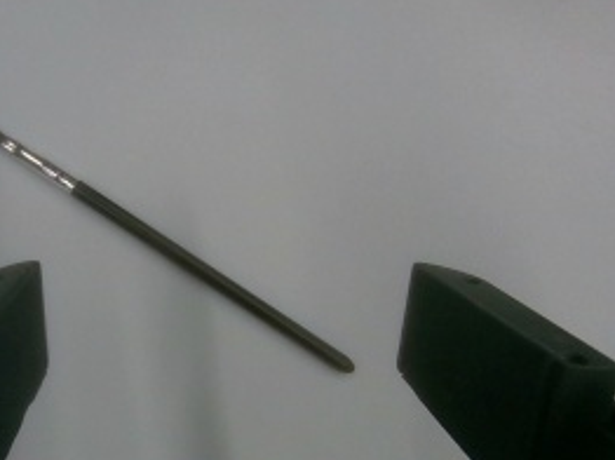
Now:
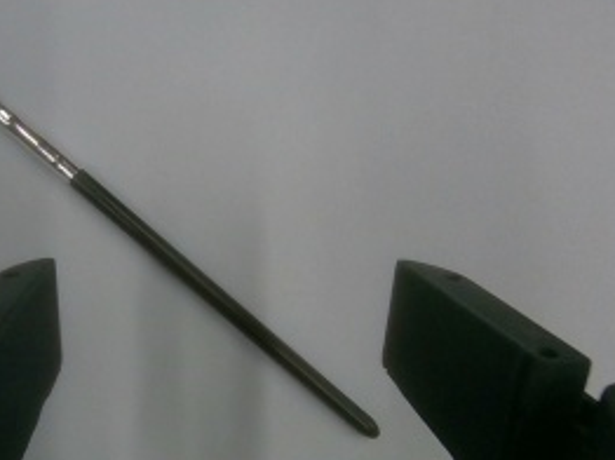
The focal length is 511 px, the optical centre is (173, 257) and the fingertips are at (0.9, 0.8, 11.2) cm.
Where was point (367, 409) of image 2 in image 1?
[344, 351]
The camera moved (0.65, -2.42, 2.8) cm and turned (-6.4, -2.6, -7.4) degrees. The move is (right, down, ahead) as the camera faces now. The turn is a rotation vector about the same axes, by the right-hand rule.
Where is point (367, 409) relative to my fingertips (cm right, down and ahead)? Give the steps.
Match in image 1: (344, 351)
Lens distortion: small
Without the rotation = (344, 351) rotated by (6.4, 2.6, 7.4) degrees = (357, 317)
Parallax in y = 317 - 409 = -92 px
Pixels from centre = 317 - 257 = 60 px
Depth = (focal length * move down - pixels from centre * move ahead) / parallax = (511 * (-2.42) - 60 * 2.8) / (-92) = (-1236.62 - 168) / (-92) = -1404.62 / (-92) = 15.3 cm
Right of the camera = (x - centre x) * depth / focal length = (367 - 173) * 15.3 / 511 = 5.8 cm
Down from the camera = (y - centre y) * depth / focal length = (409 - 257) * 15.3 / 511 = 4.6 cm
From the fingertips = (right, down, depth) - fingertips = (5.8, 4.6, 15.3) - (0.9, 0.8, 11.2) = (4.9, 3.8, 4.1) cm
Between the fingers? no
